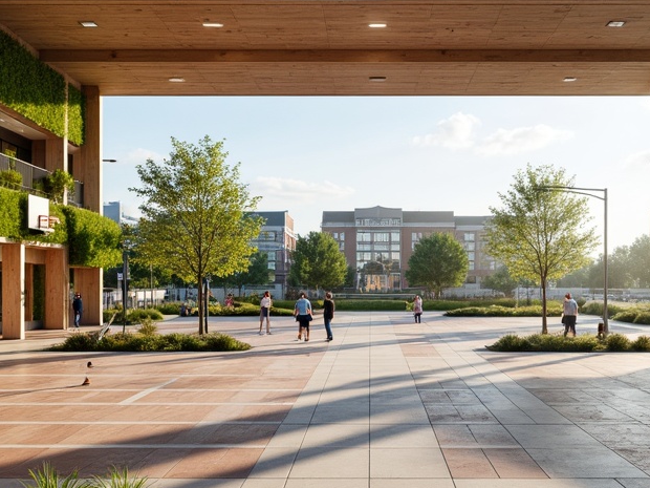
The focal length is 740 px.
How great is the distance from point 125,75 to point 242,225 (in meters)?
7.62

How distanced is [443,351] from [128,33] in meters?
13.8

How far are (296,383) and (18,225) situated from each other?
582 inches

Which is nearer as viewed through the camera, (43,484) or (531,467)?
(43,484)

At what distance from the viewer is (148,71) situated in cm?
2747

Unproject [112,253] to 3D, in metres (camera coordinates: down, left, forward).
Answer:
(0.40, 9.40, 33.51)

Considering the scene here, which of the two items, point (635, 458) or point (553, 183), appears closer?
point (635, 458)

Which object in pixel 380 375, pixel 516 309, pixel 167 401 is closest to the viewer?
pixel 167 401

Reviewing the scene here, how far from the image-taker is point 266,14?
2048cm

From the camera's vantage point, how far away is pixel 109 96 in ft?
108

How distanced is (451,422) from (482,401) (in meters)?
2.08

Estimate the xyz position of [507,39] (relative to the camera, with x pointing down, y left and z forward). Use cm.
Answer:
(-634, -569, 2244)

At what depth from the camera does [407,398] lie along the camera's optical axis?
12787mm

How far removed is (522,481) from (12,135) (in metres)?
28.5

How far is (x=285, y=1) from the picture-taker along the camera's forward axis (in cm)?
1907

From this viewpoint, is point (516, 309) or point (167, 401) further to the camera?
point (516, 309)

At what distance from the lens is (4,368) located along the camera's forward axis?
17874mm

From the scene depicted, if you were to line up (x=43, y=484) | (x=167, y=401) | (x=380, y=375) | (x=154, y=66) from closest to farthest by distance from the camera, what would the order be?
(x=43, y=484) → (x=167, y=401) → (x=380, y=375) → (x=154, y=66)

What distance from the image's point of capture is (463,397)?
12.9 m

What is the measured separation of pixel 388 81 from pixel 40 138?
14711 millimetres

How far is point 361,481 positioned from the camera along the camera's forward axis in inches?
289

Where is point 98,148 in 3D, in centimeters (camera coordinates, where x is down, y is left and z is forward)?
(-412, 972, 3232)

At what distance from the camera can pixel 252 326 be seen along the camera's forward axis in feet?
113
